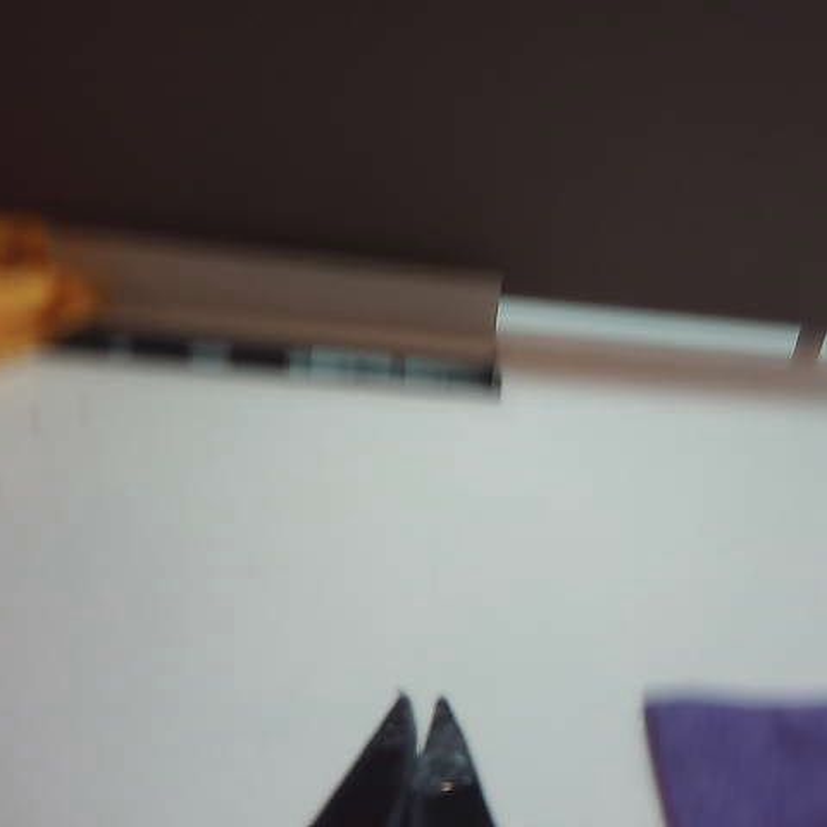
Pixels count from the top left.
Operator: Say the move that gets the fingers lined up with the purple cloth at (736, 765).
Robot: 4.4 inches to the right, 8.7 inches down
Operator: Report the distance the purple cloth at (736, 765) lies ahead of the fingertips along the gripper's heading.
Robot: 6.4 inches
